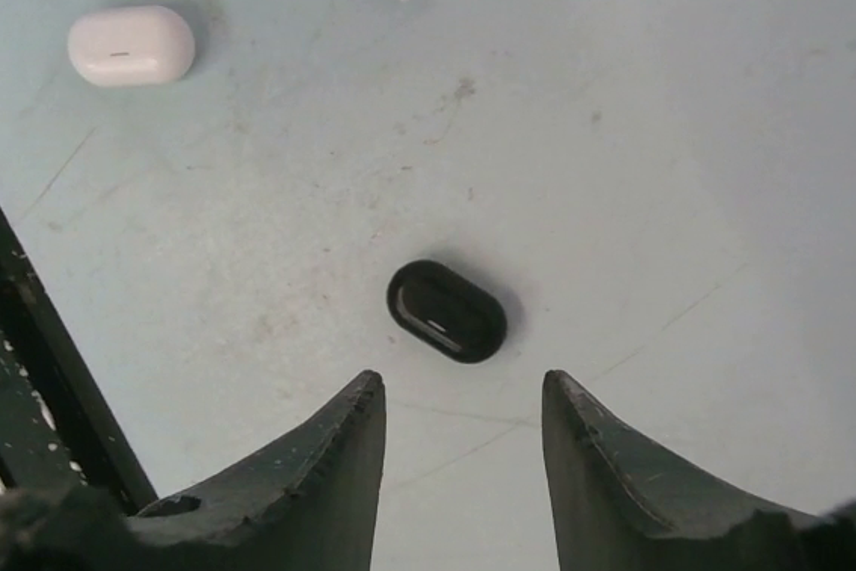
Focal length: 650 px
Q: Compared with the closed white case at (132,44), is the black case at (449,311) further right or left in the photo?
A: right
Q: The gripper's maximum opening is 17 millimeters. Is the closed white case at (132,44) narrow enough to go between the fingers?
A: no
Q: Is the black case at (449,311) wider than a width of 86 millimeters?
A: no
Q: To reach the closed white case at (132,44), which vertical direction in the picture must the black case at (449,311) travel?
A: up
